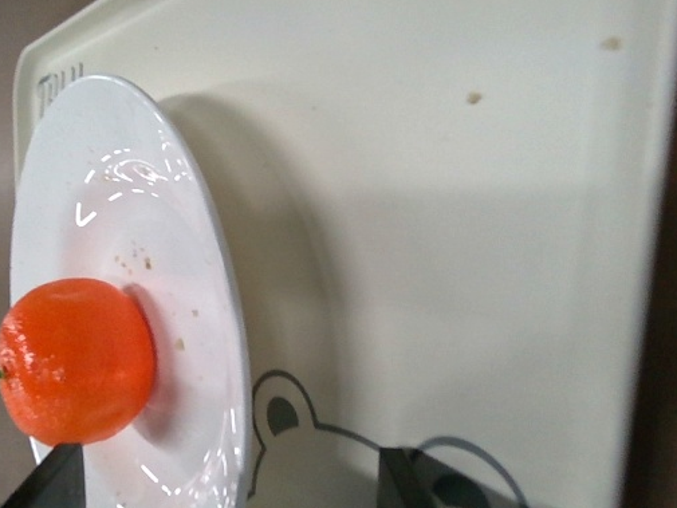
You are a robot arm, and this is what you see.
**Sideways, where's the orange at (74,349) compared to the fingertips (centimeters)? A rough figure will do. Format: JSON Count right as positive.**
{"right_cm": -7}

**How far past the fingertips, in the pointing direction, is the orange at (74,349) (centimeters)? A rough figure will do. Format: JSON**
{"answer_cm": 5}

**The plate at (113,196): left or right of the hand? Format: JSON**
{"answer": "left"}

